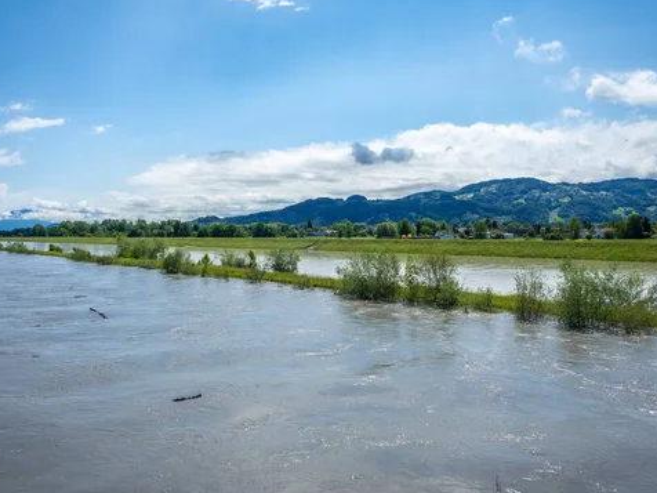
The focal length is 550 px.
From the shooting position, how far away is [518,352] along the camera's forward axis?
20.9 metres

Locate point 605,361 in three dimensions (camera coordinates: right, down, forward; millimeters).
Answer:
(9761, 4055, 19861)

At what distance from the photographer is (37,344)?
2162 cm

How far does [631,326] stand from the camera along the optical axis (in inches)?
979

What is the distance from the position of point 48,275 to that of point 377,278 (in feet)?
116

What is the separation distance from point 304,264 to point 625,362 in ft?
171

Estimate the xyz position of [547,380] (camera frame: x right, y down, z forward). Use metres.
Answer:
(6.79, 4.17, 17.39)

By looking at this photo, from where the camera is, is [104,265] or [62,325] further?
[104,265]

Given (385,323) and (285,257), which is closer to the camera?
(385,323)

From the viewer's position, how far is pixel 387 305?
3295cm

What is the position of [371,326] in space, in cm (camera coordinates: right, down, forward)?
(205, 381, 2621)

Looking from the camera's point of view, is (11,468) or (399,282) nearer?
(11,468)

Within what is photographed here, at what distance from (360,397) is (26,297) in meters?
29.5

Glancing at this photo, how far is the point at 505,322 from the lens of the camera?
27.1 m

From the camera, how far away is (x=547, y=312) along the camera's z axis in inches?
1109

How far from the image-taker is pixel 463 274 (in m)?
54.5

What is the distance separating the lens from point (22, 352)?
66.1 feet

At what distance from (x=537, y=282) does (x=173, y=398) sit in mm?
20784

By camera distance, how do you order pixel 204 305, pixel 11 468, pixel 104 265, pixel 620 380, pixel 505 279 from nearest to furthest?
pixel 11 468, pixel 620 380, pixel 204 305, pixel 505 279, pixel 104 265

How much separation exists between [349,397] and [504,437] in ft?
14.2

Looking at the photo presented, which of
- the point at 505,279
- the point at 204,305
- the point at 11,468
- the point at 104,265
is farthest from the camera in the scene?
the point at 104,265

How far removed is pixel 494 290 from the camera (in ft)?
128

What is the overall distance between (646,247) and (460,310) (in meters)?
51.2
